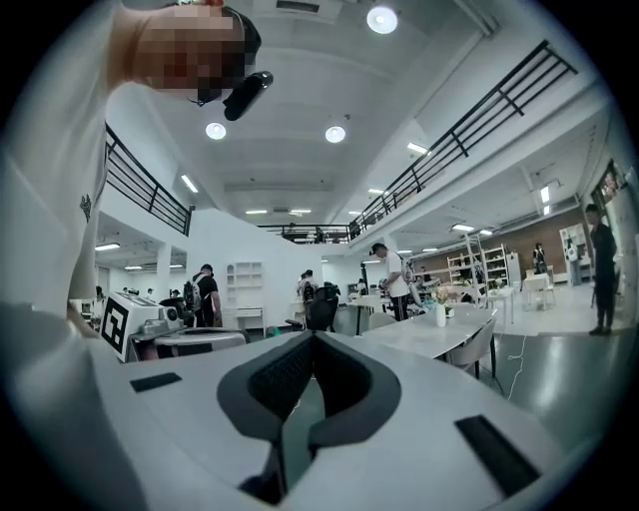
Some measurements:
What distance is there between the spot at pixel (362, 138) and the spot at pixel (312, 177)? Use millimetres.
2654 millimetres
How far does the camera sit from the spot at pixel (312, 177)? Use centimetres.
613 centimetres
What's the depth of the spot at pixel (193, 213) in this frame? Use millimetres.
3813 millimetres
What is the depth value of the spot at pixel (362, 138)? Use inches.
167 inches
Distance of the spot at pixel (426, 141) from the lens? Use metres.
3.80 metres
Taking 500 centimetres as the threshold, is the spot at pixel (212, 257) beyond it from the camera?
No
